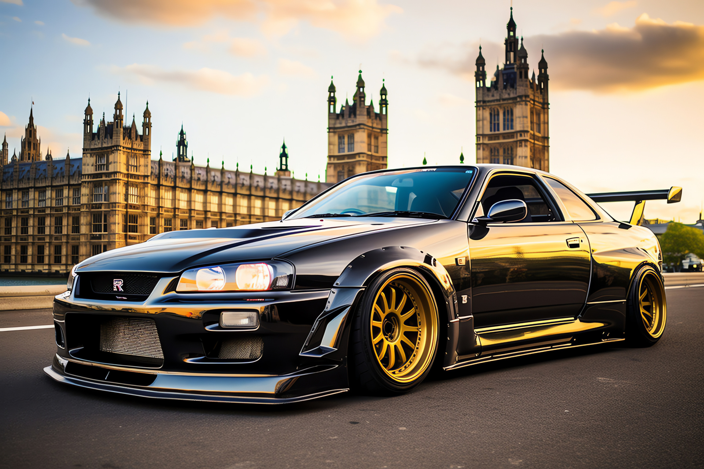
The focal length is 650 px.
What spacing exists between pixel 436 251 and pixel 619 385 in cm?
124

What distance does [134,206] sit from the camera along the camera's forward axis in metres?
73.2

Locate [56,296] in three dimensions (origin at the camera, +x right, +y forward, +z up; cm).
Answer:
(-153, 339, -32)

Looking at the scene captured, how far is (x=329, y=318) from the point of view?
2949 mm

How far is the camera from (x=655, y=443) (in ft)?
8.05

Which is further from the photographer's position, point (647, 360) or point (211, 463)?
point (647, 360)

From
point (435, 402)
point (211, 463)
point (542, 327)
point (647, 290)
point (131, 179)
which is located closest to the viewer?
point (211, 463)

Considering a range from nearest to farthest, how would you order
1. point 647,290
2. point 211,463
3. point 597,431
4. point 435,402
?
point 211,463 < point 597,431 < point 435,402 < point 647,290

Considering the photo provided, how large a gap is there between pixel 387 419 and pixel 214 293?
3.00 feet

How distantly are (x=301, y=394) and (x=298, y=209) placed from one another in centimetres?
194

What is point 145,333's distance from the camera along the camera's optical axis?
9.66 ft

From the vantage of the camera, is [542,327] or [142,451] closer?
[142,451]

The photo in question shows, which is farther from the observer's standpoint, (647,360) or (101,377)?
(647,360)

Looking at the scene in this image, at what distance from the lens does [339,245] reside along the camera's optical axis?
10.3ft

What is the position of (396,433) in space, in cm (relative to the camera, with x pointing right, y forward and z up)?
(17, 255, -77)

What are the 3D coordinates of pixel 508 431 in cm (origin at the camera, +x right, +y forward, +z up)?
(62, 261, -78)

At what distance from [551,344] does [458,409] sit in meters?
1.45

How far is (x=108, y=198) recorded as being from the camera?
240 ft

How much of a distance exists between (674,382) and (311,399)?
2.08m

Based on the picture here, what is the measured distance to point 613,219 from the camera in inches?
203

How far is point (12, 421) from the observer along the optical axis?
2.72 metres

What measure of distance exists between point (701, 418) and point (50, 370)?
3252mm

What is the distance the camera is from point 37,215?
7906cm
